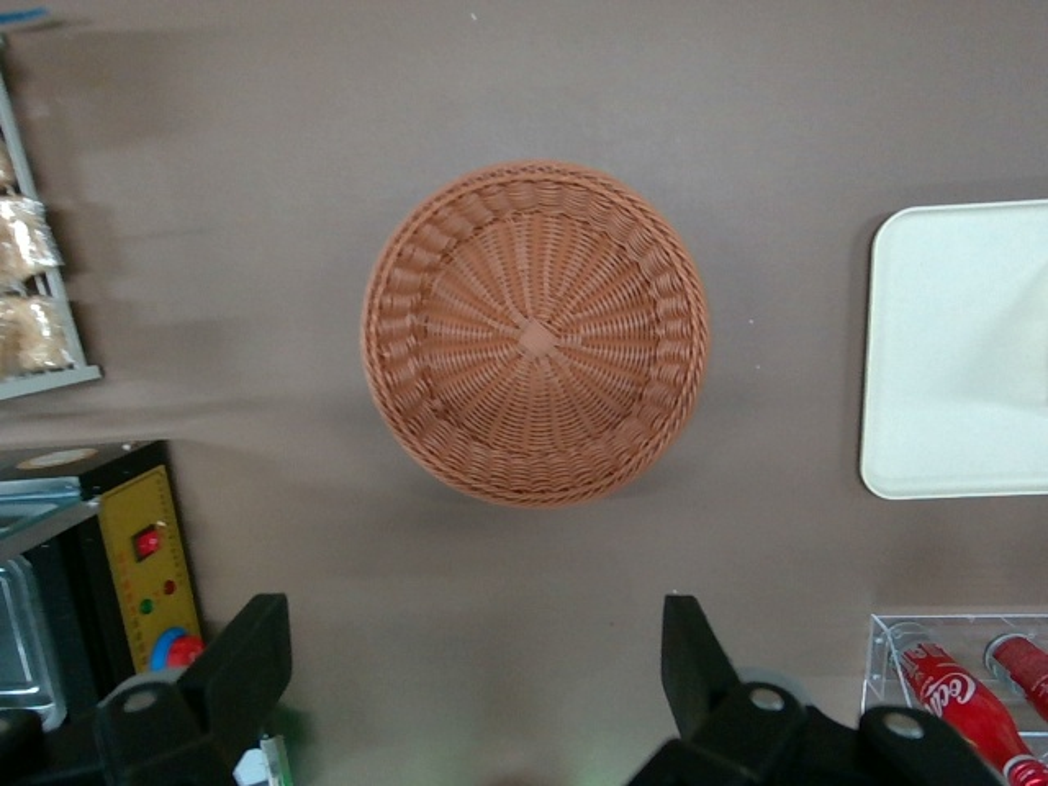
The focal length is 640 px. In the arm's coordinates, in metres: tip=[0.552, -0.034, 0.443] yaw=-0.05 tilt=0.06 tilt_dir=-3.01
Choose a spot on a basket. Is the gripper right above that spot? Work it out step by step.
Basket: at (536, 333)
Going straight down, the gripper lands at: (542, 376)
Offset right in the picture ≈ -0.005 m
Offset up in the picture ≈ 0.040 m
Picture right, in the arm's axes = (cos(yaw), sin(yaw)) = (cos(-0.05), sin(-0.05)) = (0.999, -0.050)
Picture up, in the arm's axes = (-sin(yaw), cos(yaw)) = (0.050, 0.999)
Move = offset right × picture right + offset up × picture up = -0.005 × (0.999, -0.050) + 0.040 × (0.050, 0.999) = (-0.003, 0.040) m
Target = tip + move = (0.552, -0.034) + (-0.003, 0.040) = (0.549, 0.006) m
Distance to move = √((-0.003)² + 0.040²) = 0.040 m
Lined up (within 0.02 m)? 0.040 ≥ 0.02, so no
